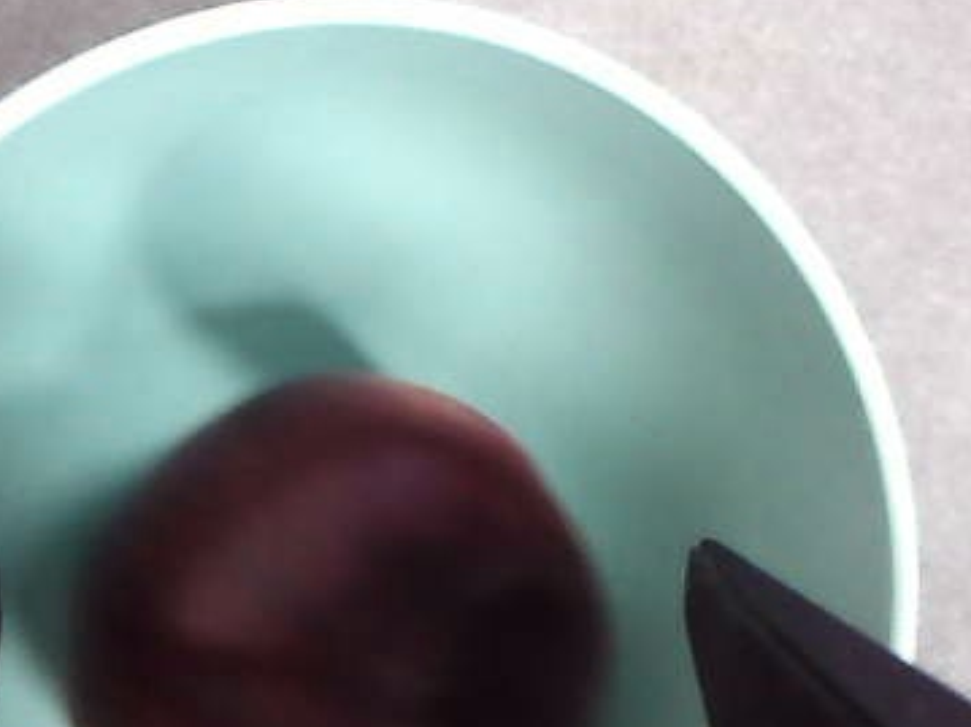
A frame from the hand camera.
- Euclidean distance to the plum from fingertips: 0.3 inches
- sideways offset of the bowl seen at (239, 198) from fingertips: 0.6 inches to the left
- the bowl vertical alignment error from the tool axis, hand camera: 1.0 inches up
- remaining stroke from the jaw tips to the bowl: 2.1 inches
